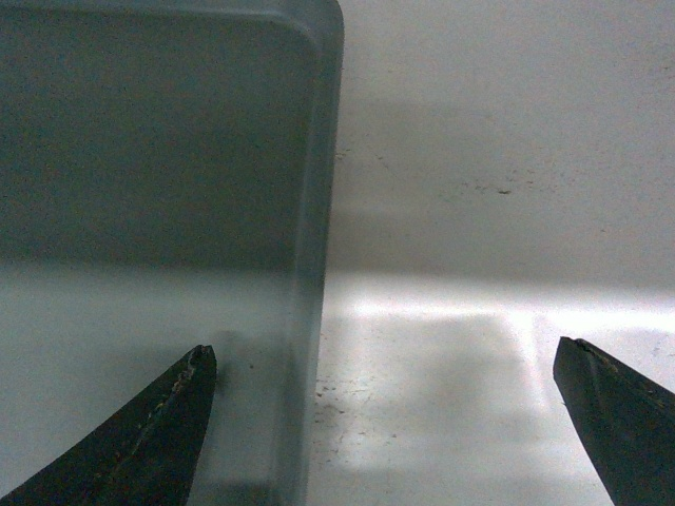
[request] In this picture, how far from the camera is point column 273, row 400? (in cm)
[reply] 10.4 cm
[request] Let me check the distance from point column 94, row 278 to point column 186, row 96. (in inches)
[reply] 2.7 in
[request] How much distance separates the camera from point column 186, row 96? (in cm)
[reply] 14.3 cm
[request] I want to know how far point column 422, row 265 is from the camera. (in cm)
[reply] 12.6 cm
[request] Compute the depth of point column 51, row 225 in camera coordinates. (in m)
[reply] 0.120 m
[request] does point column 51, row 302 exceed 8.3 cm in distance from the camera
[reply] Yes
